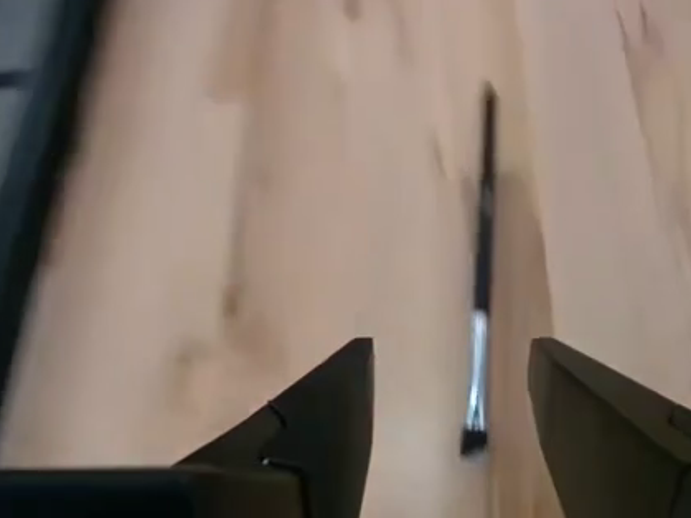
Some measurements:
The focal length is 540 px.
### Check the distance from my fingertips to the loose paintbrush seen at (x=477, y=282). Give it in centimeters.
9.9 cm.

